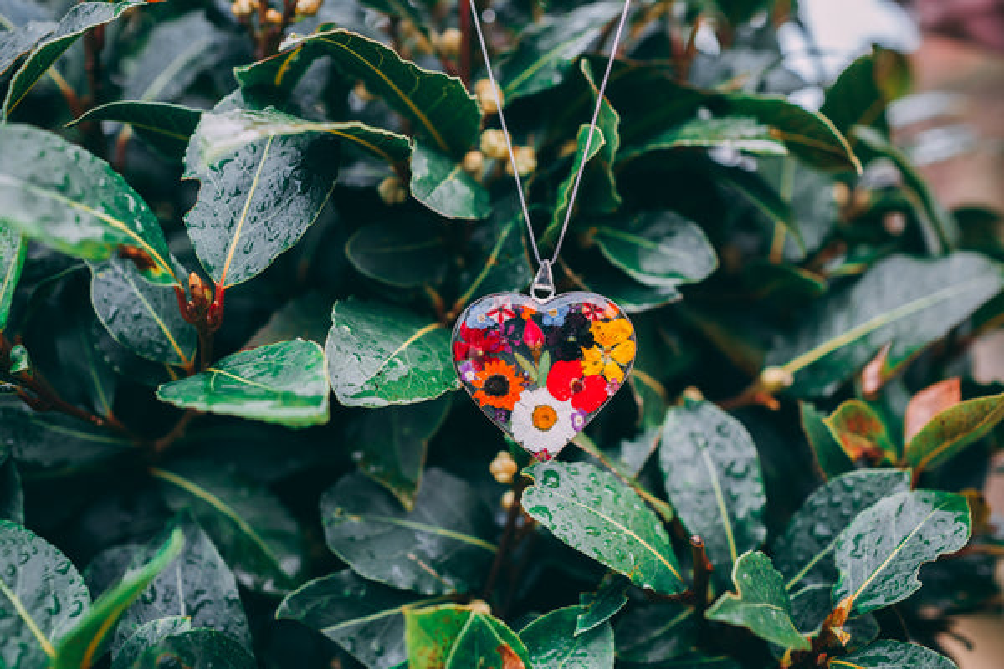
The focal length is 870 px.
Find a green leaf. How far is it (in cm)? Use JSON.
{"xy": [382, 81], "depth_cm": 20.2}
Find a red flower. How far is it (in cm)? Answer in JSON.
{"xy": [576, 385], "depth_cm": 20.5}
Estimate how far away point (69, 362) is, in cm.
22.8
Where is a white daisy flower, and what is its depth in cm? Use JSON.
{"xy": [542, 423], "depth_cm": 20.1}
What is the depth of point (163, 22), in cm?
27.6
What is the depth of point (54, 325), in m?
0.230
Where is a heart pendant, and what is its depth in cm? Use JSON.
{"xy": [542, 363], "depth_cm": 20.5}
